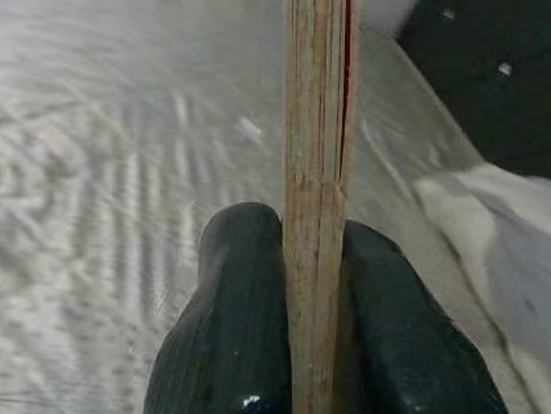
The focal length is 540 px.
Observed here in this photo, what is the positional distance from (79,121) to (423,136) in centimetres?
71.9

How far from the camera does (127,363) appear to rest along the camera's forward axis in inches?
17.69

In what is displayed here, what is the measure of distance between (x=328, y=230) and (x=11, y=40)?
74.7 cm

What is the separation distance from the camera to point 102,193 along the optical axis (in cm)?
57.6

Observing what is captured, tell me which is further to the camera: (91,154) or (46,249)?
(91,154)

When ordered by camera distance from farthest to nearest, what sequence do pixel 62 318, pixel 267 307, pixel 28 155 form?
pixel 28 155 → pixel 62 318 → pixel 267 307

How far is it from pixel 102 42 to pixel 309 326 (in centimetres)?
80.7

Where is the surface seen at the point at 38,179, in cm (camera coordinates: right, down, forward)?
(-24.3, -2.8, 55.0)

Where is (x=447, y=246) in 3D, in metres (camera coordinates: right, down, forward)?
(0.268, 0.062, 0.847)

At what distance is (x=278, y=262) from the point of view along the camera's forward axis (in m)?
0.078

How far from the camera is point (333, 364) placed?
0.256 ft

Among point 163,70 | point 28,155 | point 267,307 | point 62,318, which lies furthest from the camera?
point 163,70

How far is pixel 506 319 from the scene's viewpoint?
0.717 metres

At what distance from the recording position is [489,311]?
0.754 meters

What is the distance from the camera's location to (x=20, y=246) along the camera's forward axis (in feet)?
1.582

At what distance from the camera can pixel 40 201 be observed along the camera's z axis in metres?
0.529

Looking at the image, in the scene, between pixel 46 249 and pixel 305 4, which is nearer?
pixel 305 4

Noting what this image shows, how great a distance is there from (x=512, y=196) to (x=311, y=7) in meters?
0.796

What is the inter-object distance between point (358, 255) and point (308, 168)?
0.048ft

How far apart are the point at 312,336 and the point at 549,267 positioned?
0.712 metres

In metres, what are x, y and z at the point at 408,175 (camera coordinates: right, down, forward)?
(0.236, -0.056, 0.959)

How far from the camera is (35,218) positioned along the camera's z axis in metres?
0.512
